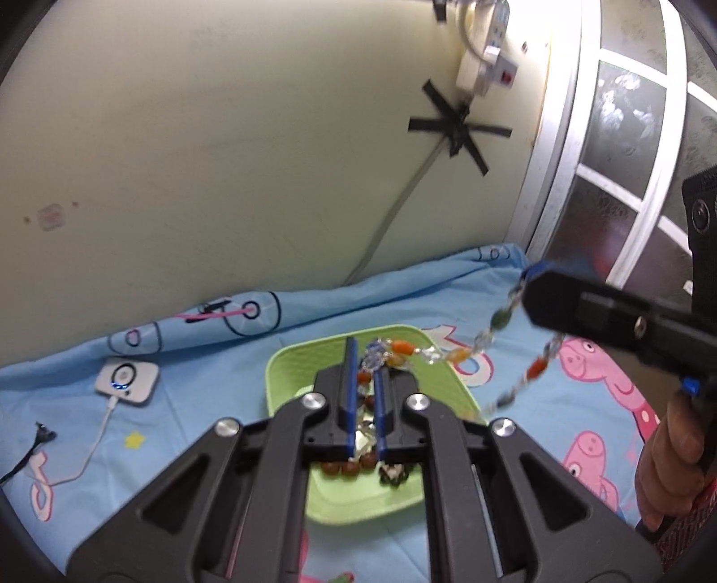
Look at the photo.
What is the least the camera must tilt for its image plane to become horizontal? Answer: 49 degrees.
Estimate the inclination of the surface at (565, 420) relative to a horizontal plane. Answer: 0 degrees.
